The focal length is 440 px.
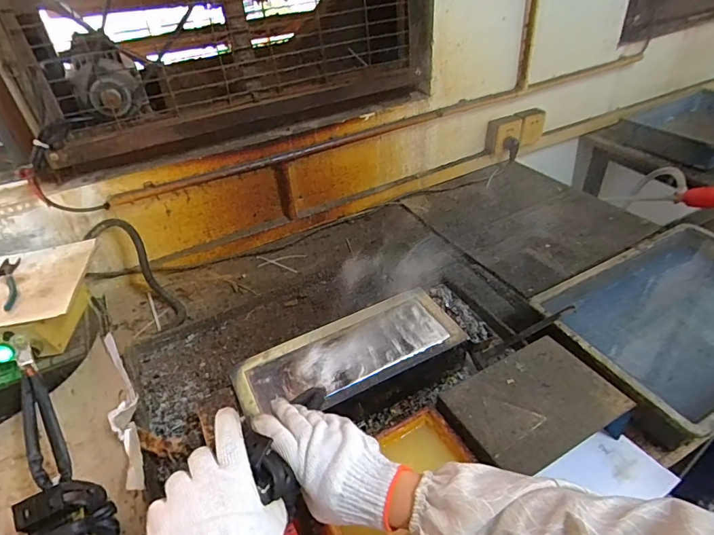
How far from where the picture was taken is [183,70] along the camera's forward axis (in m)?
0.88

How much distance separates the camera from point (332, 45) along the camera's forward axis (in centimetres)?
99.9

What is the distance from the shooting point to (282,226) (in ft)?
3.50

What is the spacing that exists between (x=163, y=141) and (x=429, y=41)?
630 mm

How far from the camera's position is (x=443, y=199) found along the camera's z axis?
118.3cm

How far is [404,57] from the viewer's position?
1.01m

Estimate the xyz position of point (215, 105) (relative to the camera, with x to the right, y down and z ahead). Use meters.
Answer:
(-0.281, -0.320, 0.877)

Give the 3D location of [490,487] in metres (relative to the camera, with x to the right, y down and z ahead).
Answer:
(0.111, 0.182, 0.368)

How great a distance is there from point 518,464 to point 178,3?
0.92 m

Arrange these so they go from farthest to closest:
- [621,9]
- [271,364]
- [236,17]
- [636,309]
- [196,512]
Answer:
[621,9] → [236,17] → [636,309] → [271,364] → [196,512]

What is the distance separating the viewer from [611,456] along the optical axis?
587mm

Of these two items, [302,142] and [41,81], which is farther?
[302,142]

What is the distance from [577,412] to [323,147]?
74.3 centimetres

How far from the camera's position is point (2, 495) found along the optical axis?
0.62 m

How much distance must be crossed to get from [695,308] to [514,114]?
73.9 centimetres

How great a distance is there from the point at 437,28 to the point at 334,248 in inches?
21.94

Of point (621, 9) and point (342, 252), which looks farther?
point (621, 9)

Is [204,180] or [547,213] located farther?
[547,213]

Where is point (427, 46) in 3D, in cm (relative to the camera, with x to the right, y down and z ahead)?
(16.4, -51.3, 102.9)

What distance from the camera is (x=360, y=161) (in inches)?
43.58

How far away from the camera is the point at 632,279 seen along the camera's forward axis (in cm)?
78.4

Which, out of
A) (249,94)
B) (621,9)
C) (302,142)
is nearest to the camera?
(249,94)

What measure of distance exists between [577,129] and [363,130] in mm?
807
